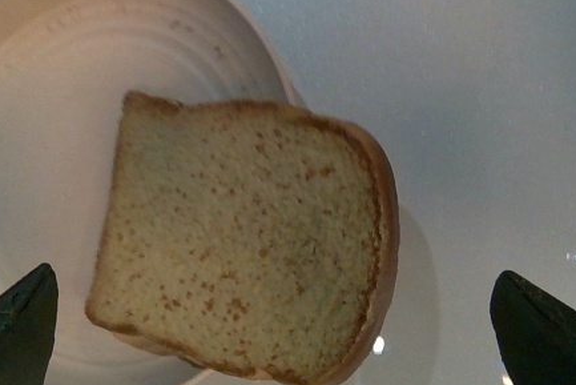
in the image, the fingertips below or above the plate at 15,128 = below
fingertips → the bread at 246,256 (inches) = 4.2
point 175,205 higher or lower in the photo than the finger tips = higher
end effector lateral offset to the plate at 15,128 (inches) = left 5.0
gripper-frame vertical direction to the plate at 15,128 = down
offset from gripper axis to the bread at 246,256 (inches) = left 0.1 / down 2.5
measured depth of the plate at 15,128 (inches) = 11.5
